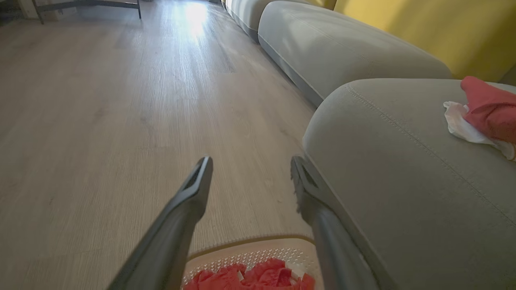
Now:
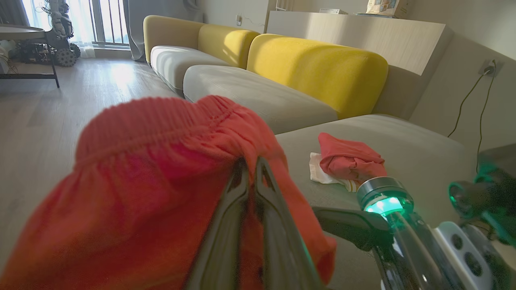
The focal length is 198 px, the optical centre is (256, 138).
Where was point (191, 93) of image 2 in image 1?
[267, 32]
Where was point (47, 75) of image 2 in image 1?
[131, 5]
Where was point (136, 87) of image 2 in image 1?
[210, 25]
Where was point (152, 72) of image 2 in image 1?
[225, 13]
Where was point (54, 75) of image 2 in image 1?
[137, 5]
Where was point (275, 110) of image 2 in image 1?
[376, 53]
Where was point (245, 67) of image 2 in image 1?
[332, 8]
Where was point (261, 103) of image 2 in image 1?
[359, 43]
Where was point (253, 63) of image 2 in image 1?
[343, 4]
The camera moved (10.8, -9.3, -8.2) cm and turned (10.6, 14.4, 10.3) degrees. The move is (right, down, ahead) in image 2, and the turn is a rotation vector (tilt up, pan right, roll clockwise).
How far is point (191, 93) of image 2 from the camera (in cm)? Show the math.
Same point in image 1: (267, 32)
Lens distortion: small
Corrected for the turn = (267, 32) rotated by (-10.6, -14.4, -10.3) degrees = (203, 77)
Parallax in y = 77 - 93 = -16 px
Pixels from centre = 77 - 138 = -61 px
Depth = (focal length * move down - pixels from centre * move ahead) / parallax = (198 * (-9.3) - (-61) * (-8.2)) / (-16) = (-1841.4 - 500.2) / (-16) = -2341.6 / (-16) = 146.3 cm
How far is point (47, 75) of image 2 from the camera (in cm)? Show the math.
Same point in image 1: (131, 5)
Lens distortion: too large to triangulate
Depth by eye ~ 157.2 cm
